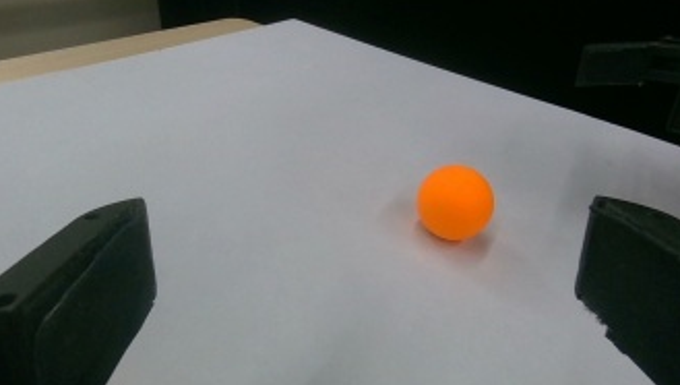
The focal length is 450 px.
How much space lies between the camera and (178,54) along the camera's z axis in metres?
0.414

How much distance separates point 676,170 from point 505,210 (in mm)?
180

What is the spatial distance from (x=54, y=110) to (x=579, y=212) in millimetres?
359

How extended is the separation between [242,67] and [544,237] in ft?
0.956

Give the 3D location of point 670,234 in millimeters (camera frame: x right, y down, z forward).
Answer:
(50, 6, 70)

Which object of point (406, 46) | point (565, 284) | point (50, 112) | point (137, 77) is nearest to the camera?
point (565, 284)

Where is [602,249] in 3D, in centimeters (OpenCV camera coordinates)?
(4.6, 1.0, 8.1)

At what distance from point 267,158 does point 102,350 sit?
0.229 metres

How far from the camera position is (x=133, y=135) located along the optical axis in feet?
0.957

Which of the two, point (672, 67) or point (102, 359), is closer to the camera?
point (102, 359)

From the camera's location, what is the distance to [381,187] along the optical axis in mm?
285

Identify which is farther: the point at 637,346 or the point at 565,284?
the point at 565,284

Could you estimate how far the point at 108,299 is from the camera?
0.233 ft

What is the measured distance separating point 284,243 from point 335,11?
90.9 centimetres

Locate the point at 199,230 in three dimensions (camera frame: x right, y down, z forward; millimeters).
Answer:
(-73, 20, 228)

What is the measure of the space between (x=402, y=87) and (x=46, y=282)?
394mm

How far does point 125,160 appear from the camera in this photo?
268 mm

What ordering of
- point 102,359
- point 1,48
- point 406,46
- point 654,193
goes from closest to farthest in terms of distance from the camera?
point 102,359 → point 654,193 → point 406,46 → point 1,48

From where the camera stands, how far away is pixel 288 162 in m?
0.293

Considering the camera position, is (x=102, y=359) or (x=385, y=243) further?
(x=385, y=243)

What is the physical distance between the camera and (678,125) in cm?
26.2

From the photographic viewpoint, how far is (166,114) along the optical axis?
0.320 m

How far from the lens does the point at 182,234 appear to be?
0.736 ft
